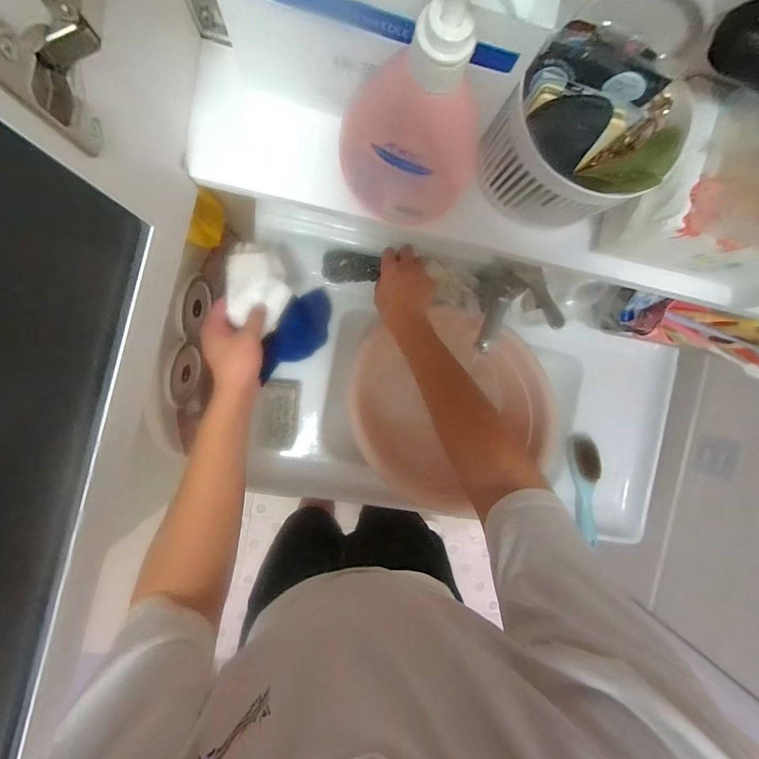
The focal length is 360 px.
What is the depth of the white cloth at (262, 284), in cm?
49.7
